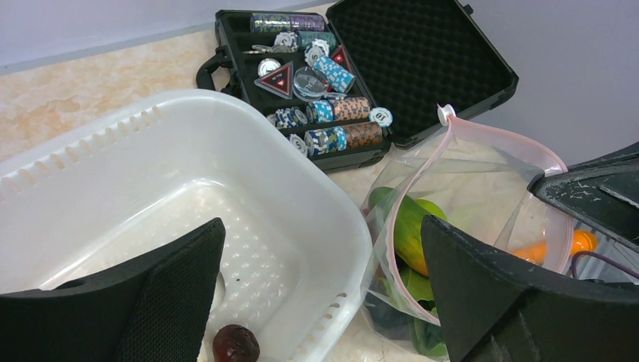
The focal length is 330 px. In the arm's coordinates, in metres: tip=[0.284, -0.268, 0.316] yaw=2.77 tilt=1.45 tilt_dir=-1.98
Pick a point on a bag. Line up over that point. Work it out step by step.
Bag: pixel (460, 179)
Where the gripper would land: (254, 325)
Gap right in the picture ~ 0.141 m
Gap up in the picture ~ 0.092 m
Picture right, in the arm's axes = (cos(yaw), sin(yaw)) = (cos(2.77), sin(2.77)) = (-0.932, 0.363)
Picture up, in the arm's axes = (-sin(yaw), cos(yaw)) = (-0.363, -0.932)
Move = gap right * picture right + gap up * picture up = 0.141 * (-0.932, 0.363) + 0.092 * (-0.363, -0.932) = (-0.165, -0.035) m
Goal = tip + move = (0.284, -0.268) + (-0.165, -0.035) = (0.119, -0.303) m
Length of the move = sqrt((-0.165)**2 + (-0.035)**2) = 0.169 m
Lined up before moving (within 0.02 m)? 0.169 >= 0.02, so no
